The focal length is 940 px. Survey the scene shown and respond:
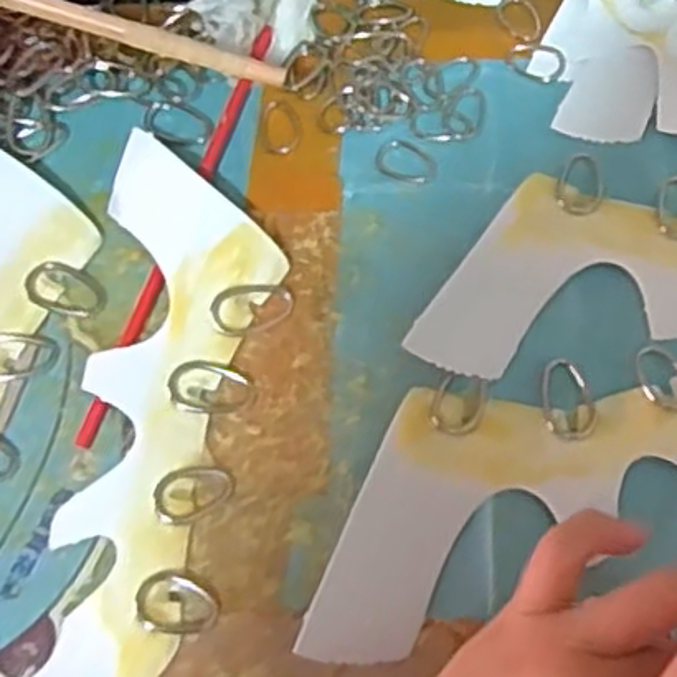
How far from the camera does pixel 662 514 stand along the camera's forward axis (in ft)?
1.17

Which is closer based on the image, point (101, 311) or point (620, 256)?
point (620, 256)

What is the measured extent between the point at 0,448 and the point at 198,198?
12.5cm

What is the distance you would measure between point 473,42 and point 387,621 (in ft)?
0.85

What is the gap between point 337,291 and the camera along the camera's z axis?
408 millimetres

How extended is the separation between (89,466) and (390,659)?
14.1cm

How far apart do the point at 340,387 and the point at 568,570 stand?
0.435 feet

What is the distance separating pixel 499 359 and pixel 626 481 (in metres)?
0.07

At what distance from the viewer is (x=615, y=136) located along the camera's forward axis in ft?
1.33

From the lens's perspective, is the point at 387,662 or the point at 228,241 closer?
the point at 387,662

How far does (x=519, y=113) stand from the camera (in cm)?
42.2

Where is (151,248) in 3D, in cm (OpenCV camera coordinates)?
(-8.0, -4.1, 42.6)

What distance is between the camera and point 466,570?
14.36 inches

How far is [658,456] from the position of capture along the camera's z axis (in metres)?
0.36

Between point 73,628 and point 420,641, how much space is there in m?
0.13

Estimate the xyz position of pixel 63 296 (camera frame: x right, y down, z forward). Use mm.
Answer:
(-118, -21, 435)

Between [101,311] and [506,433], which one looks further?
[101,311]

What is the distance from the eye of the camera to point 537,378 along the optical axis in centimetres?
37.8

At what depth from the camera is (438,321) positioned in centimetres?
38.3

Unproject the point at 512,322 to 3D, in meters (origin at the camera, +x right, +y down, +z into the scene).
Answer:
(0.072, -0.007, 0.385)

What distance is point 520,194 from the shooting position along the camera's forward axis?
40.6 cm
